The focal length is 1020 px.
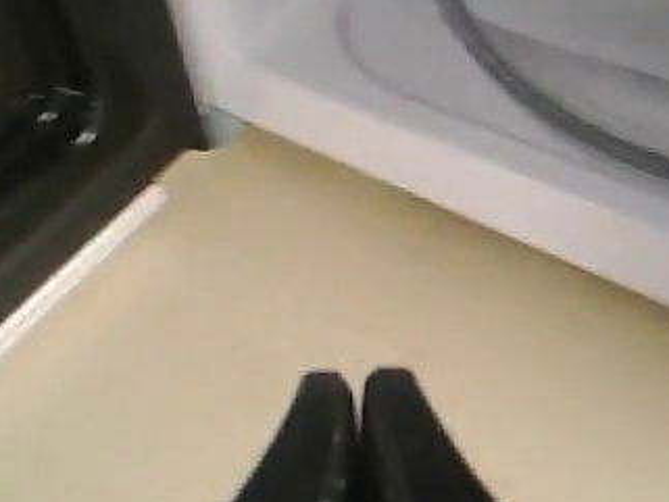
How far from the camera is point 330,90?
1.103 feet

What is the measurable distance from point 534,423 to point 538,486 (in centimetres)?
2.0

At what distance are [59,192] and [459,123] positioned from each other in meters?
0.127

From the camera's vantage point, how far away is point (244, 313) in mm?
348

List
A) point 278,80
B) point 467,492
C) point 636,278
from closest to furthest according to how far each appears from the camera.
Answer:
1. point 467,492
2. point 636,278
3. point 278,80

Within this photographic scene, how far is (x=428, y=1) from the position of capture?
353 mm

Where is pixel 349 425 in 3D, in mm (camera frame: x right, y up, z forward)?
(1, -17, 102)

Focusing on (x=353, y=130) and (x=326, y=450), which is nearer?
(x=326, y=450)

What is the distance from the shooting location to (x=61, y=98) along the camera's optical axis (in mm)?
320

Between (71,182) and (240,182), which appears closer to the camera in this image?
(71,182)

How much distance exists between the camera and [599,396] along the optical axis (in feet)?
1.041

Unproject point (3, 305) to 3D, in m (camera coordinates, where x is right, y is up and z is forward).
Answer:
(-0.102, -0.016, 0.324)

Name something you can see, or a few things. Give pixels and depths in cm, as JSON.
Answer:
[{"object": "turntable", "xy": [636, 140], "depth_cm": 30.1}]

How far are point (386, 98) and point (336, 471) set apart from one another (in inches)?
9.74

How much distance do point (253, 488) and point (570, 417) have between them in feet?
0.780

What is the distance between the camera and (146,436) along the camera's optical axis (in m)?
0.323

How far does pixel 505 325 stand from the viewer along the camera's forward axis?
0.336m

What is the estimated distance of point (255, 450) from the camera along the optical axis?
317 millimetres
